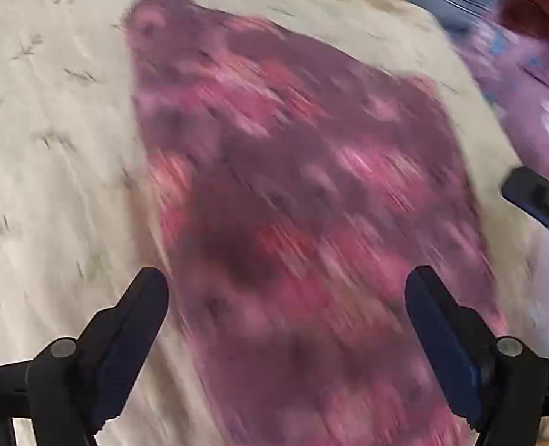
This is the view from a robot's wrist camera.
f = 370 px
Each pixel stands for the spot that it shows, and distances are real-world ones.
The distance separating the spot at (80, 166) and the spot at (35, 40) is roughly 11.6 cm.
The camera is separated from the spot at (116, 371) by 7.7 cm.
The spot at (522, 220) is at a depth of 34.7 cm.
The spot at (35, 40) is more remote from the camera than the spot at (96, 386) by 12.8 cm.
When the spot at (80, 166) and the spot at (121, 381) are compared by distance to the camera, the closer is the spot at (121, 381).
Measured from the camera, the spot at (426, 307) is 9.4 cm away.
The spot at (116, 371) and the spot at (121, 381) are 0.4 cm apart.
